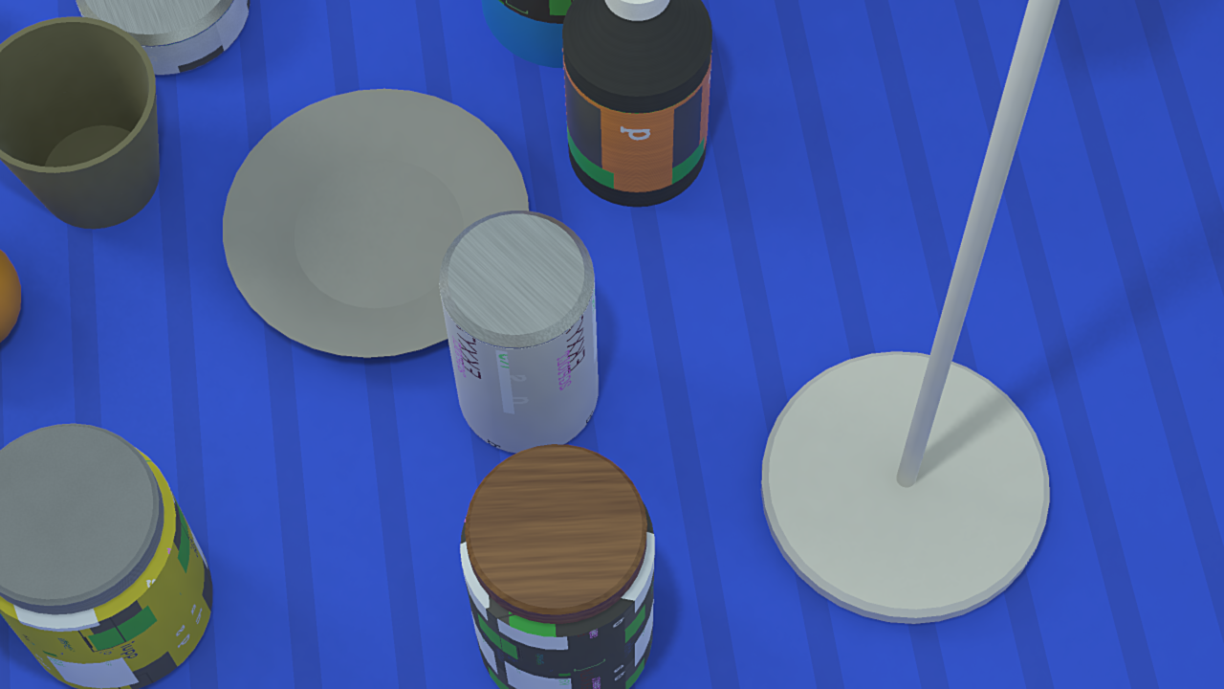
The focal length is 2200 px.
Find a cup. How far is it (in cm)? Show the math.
Pixel: (79, 119)
Endpoints: (79, 17), (79, 227)
Size in the image = 227 − 17 = 210 px
True size ≈ 10.1 cm
Depth = focal length × true size / size in the image = 2200 × 10.1 / 210 = 105.8 cm
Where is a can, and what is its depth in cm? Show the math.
Pixel: (521, 329)
Endpoints: (448, 342), (595, 318)
Size in the image = √((595 − 448)² + (342 − 318)²) = 149 px
True size ≈ 6.4 cm
Depth = focal length × true size / size in the image = 2200 × 6.4 / 149 = 94.5 cm
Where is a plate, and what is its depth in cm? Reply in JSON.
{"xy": [362, 217], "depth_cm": 108.0}
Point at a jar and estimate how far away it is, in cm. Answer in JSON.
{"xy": [98, 560], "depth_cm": 88.5}
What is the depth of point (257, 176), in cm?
107.8
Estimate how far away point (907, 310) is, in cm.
106.0
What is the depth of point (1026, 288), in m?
1.064
